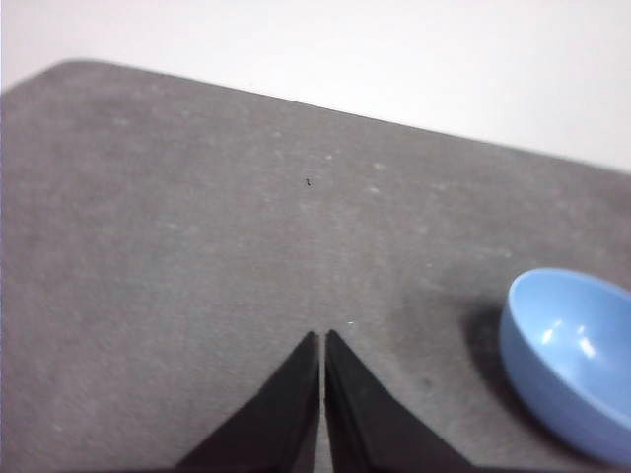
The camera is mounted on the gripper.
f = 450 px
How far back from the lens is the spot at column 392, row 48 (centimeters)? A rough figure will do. roughly 67 cm
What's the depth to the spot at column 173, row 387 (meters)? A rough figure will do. roughly 0.24 m
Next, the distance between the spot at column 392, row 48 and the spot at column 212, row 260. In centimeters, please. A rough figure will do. roughly 48 cm
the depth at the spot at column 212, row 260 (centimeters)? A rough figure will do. roughly 33 cm
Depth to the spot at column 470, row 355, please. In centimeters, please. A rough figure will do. roughly 31 cm
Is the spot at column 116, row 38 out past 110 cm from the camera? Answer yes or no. no
